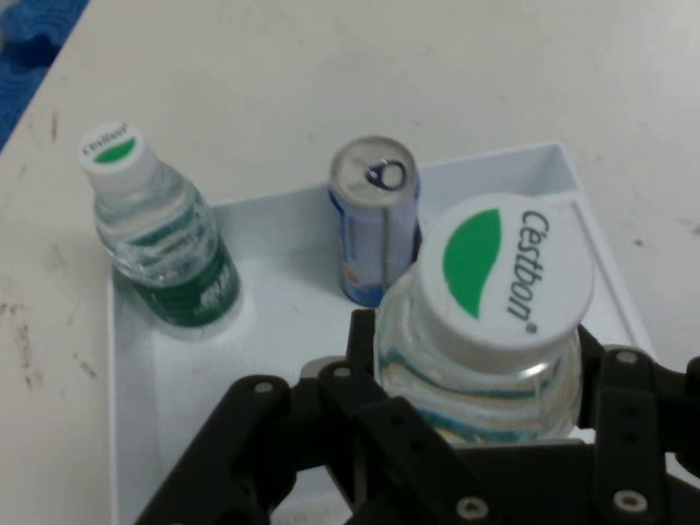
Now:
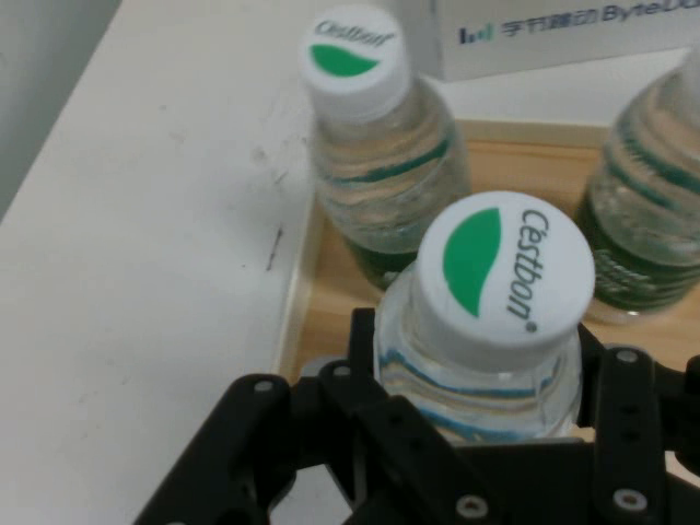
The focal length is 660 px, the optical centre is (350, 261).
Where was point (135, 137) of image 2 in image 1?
out of view
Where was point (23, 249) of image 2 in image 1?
out of view
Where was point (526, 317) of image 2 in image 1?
moved
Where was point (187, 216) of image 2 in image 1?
out of view
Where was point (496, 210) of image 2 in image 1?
moved
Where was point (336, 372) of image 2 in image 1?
on the gripper
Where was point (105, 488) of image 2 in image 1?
out of view
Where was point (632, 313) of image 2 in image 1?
out of view
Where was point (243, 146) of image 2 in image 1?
out of view
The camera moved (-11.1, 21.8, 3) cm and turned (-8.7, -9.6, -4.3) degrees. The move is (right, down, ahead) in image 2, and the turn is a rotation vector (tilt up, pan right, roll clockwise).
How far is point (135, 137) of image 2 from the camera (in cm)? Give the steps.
In image 1: out of view, so can't triangulate
Depth by eye ≈ 42.4 cm
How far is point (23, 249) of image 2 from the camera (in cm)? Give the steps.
In image 1: out of view, so can't triangulate
Depth by eye ≈ 40.7 cm
